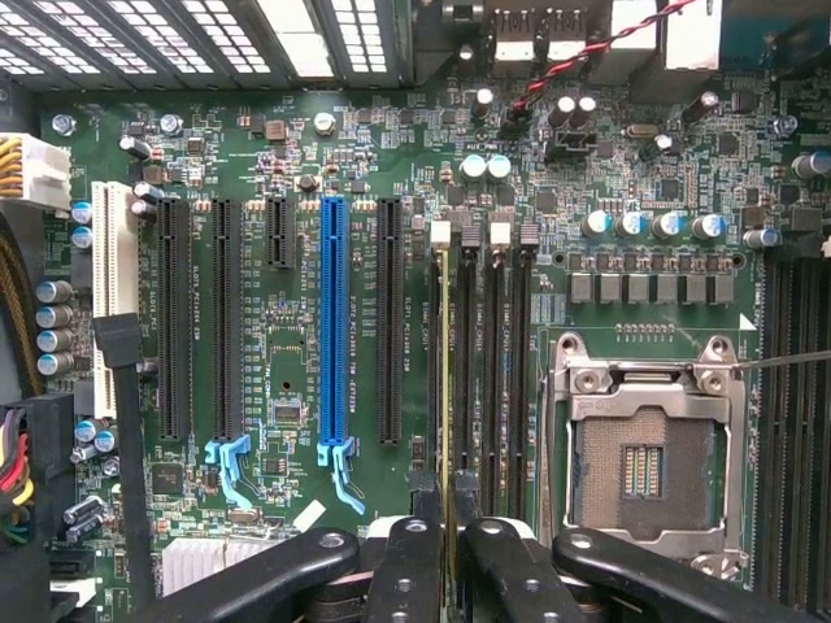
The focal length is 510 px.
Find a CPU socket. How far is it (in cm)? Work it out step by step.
Location: (651, 431)
Endpoints: (549, 452), (742, 457)
Apparent size = sqrt((742 - 549)^2 + (457 - 452)^2) = 193 px
Physical size ≈ 7.3 cm
Distance from the camera = focal length * physical size / apparent size = 510 * 7.3 / 193 = 19.3 cm
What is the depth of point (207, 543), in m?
0.20
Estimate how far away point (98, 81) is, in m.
0.19
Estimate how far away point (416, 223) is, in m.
0.19
